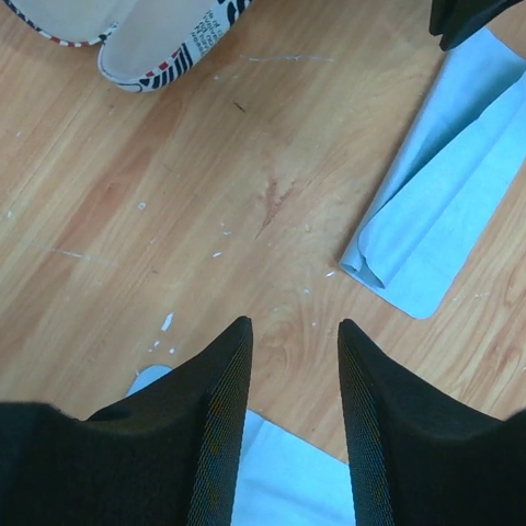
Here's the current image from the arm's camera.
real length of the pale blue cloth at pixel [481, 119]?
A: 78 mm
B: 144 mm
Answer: B
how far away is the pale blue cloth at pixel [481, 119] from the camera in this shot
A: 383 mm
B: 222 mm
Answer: B
